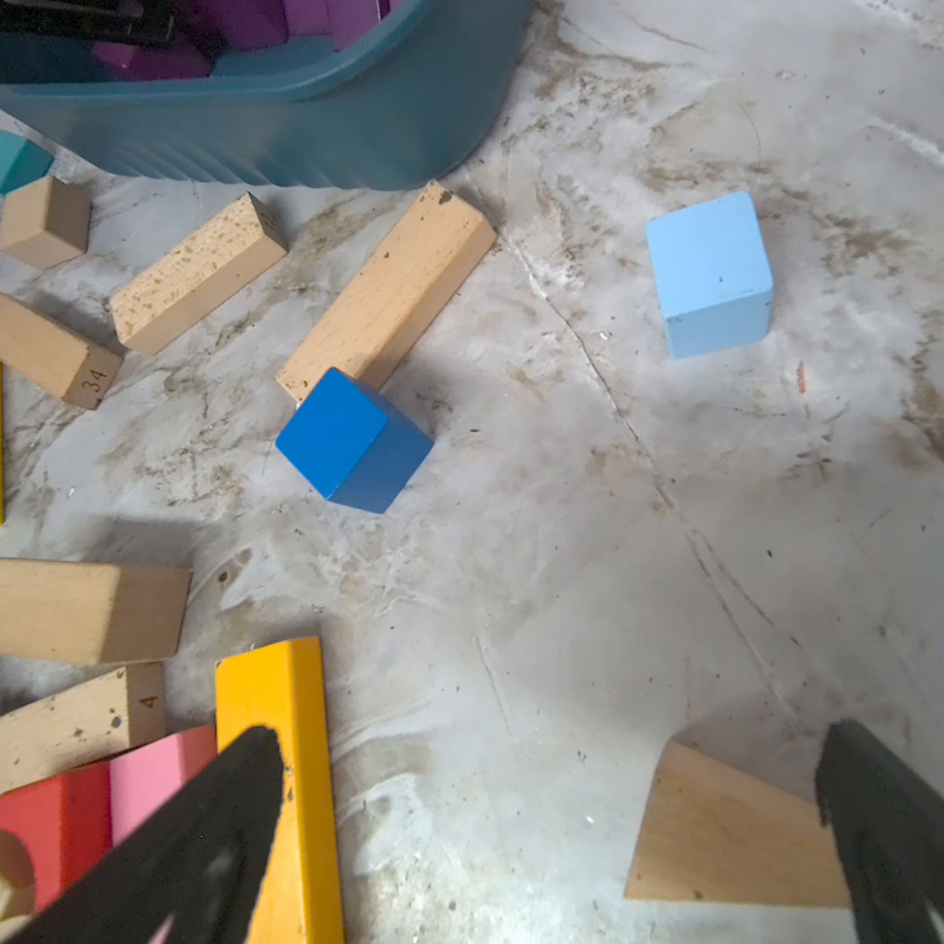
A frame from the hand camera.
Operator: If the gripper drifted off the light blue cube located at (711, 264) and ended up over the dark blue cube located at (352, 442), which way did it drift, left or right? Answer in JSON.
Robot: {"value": "left"}
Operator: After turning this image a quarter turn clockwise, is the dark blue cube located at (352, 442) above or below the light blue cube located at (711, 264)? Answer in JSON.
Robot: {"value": "above"}
